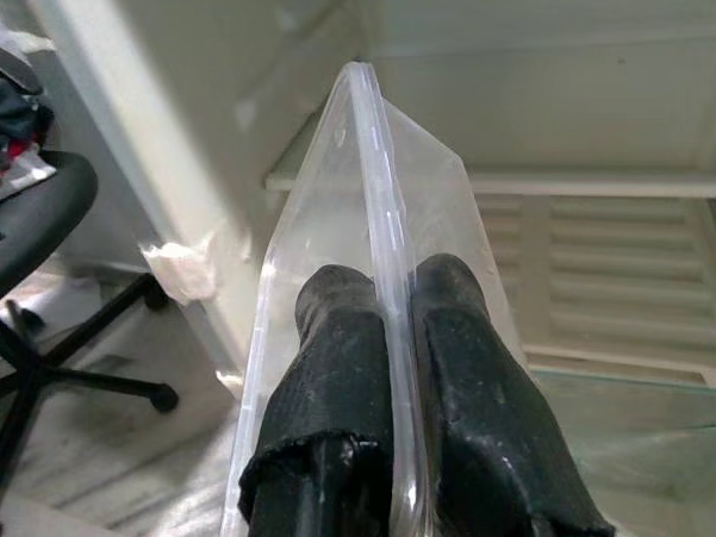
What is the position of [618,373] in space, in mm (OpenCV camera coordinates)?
(192, 77, 352)

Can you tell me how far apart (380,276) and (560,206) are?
16.64 inches

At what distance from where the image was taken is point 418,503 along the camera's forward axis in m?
0.06

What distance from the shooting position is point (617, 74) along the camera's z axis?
42.0 cm

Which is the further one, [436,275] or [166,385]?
[166,385]

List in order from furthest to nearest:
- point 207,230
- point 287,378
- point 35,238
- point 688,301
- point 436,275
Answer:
1. point 35,238
2. point 688,301
3. point 207,230
4. point 436,275
5. point 287,378

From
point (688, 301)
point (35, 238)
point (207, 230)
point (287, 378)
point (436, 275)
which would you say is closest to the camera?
point (287, 378)

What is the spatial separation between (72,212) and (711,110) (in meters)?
0.82

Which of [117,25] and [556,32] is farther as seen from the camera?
[556,32]

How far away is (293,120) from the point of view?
0.35m

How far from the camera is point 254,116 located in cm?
30.6

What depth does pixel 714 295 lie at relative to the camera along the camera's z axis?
366mm

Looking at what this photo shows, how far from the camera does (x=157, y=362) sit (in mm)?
1017

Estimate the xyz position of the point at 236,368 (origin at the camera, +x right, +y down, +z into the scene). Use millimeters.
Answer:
(-82, 67, 327)

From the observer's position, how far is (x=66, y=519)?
83.0cm

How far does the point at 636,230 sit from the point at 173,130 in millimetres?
387

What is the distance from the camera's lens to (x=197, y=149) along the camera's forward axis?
25.7cm

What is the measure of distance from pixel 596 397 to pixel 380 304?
36.0 centimetres

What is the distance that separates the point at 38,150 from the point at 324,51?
592mm

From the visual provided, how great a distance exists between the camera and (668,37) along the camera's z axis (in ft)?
1.28

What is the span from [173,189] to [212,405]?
2.504 feet

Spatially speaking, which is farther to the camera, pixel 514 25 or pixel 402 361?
pixel 514 25

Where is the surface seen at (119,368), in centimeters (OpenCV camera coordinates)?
(-50.5, 21.2, 102.2)
